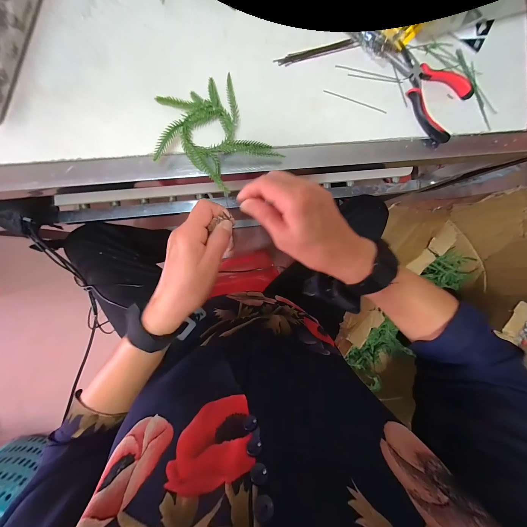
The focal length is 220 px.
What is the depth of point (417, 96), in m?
0.30
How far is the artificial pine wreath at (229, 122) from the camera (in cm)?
27.2
